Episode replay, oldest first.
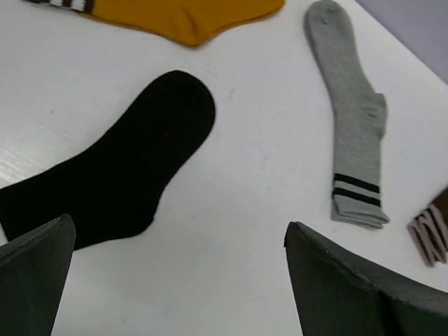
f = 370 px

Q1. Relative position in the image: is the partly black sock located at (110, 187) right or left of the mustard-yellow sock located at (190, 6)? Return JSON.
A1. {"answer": "left"}

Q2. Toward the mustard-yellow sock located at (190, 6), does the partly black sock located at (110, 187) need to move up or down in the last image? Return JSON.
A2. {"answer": "up"}

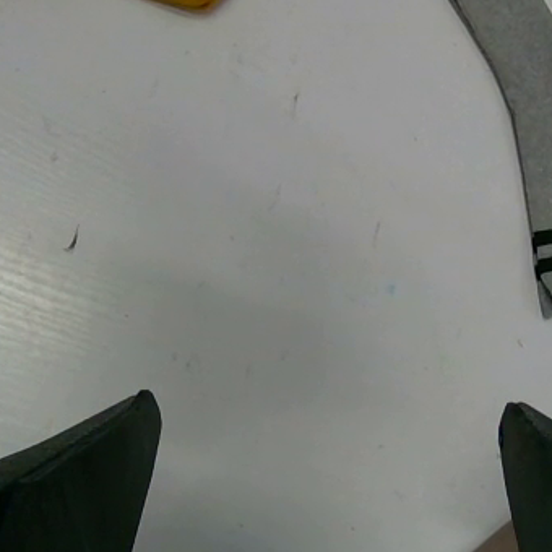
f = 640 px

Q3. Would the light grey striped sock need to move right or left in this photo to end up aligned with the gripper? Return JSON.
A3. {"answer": "left"}

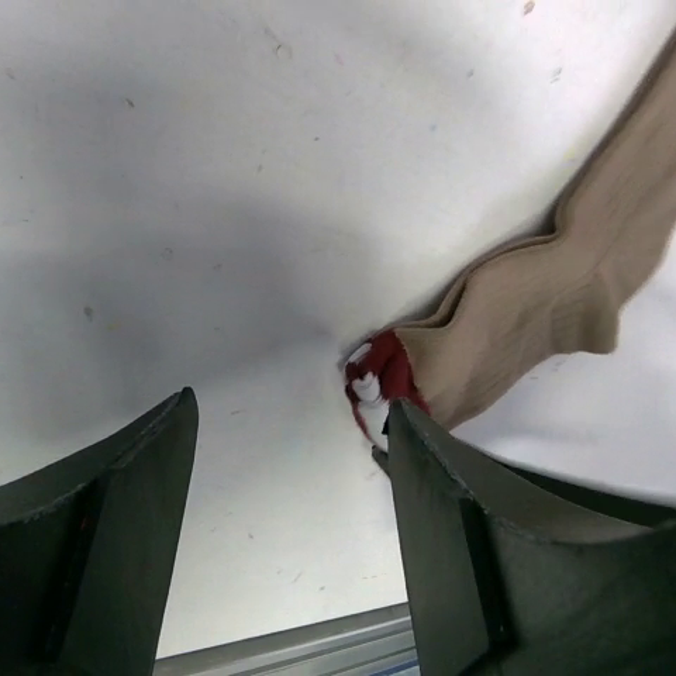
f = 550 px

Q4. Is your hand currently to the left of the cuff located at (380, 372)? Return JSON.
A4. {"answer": true}

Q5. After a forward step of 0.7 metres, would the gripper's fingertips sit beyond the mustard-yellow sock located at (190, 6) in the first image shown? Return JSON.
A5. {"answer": true}

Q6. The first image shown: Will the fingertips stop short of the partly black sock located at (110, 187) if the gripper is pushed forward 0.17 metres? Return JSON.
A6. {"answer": false}

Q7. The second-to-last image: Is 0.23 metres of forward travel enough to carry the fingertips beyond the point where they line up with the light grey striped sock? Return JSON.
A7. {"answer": false}

